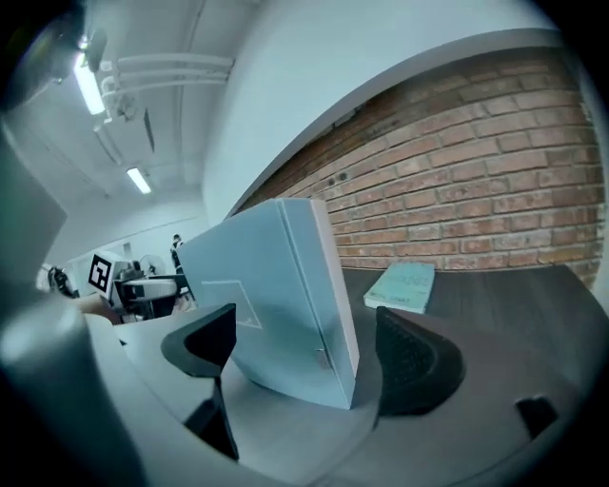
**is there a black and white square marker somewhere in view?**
yes, over on the left

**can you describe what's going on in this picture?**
a gripper with two black fingertips is reaching toward a light blue book or binder standing upright on a dark surface. a smaller pale teal book lies flat behind it, near a brick wall. off to the left there's a bright room with ceiling lights, pipes and some equipment.

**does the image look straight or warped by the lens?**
warped, strong fisheye with dark corners

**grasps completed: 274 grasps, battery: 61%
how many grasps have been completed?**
274 grasps have been completed.

**Is the surface at (272, 157) nearer the camera than the teal book at (402, 286), or is it the reverse? Reply in plain English.**
In this photo, of the surface at (272, 157) and the teal book at (402, 286), the one closer to the camera is the teal book at (402, 286).

